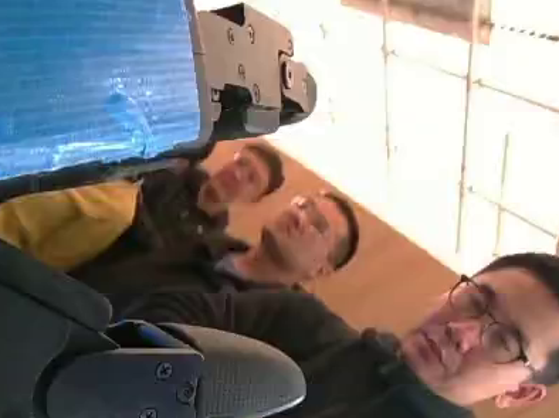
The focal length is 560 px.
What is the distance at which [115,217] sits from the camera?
4.133ft

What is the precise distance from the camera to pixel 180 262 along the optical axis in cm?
118.7

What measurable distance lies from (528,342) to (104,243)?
91.4 cm

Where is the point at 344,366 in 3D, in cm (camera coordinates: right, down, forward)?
(8.5, 20.9, 74.0)

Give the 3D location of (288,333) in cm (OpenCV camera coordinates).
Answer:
(1.3, 17.8, 78.9)

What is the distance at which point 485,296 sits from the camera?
71.8 cm

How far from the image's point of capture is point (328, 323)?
0.811 metres

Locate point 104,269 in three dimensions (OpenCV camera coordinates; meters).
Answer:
(-0.381, 0.132, 1.173)

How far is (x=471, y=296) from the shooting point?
2.386 feet

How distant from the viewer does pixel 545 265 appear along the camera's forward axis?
29.05 inches

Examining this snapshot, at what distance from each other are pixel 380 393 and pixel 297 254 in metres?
0.501

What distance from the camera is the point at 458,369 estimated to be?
697 millimetres

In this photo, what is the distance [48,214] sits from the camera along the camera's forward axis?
117.5 cm

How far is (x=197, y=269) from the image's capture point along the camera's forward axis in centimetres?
117.5
